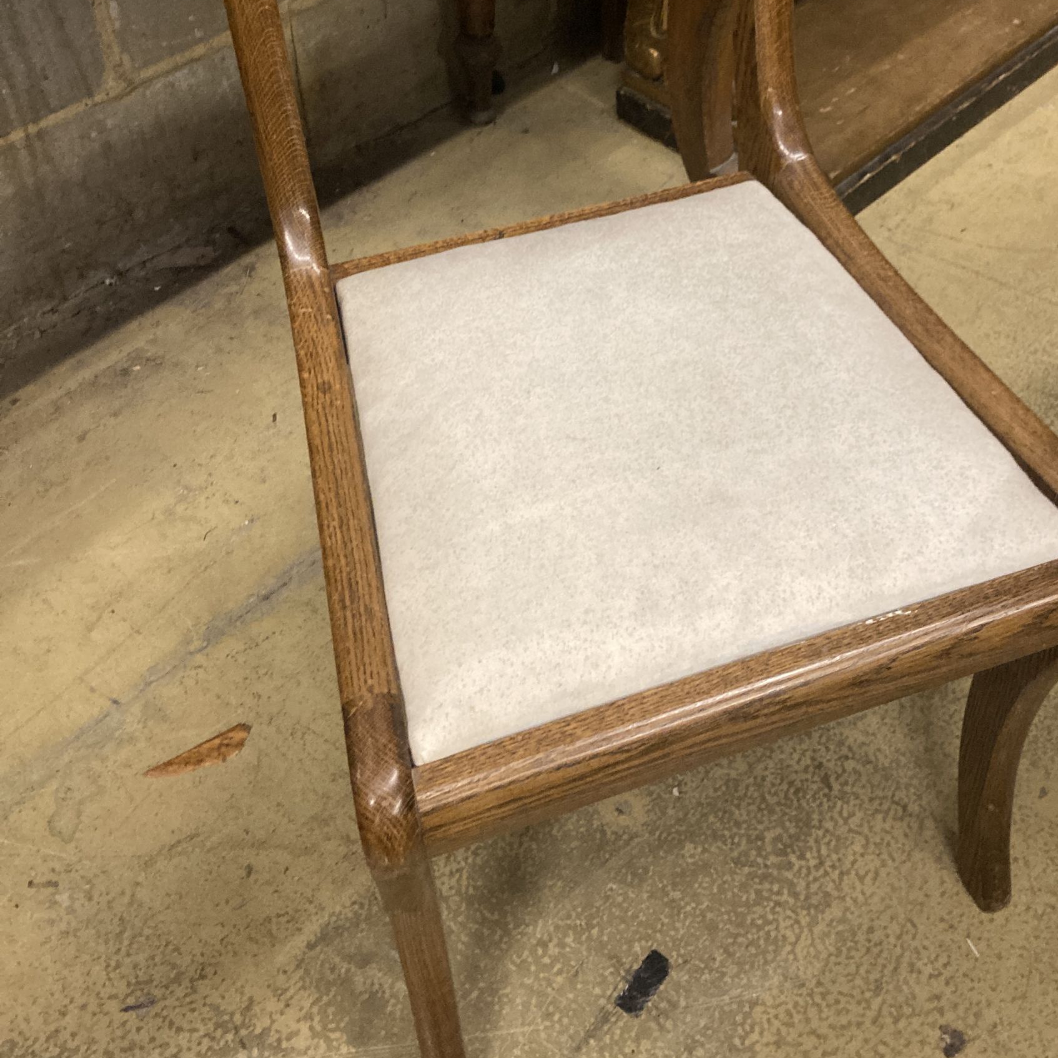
**which is deeper the spot at pixel (x=892, y=642) or the tapered chair leg at (x=1002, y=762)**
The tapered chair leg at (x=1002, y=762), I'd say.

**how far is it the cream fabric seat cushion at (x=653, y=463) to the chair front leg at (x=410, y=895)
Give it in m.**
Best guess: 0.32 m.

**Which is farther out, the cream fabric seat cushion at (x=653, y=463) or the wooden plinth base at (x=947, y=26)?**
The wooden plinth base, by depth.

**Would you say the spot at pixel (x=751, y=314) is behind the spot at pixel (x=282, y=595), depth-wise, from the camera's view?**
No.

**What's the depth of the chair front leg at (x=410, y=895) in this frame in m?**
1.22 m or so.

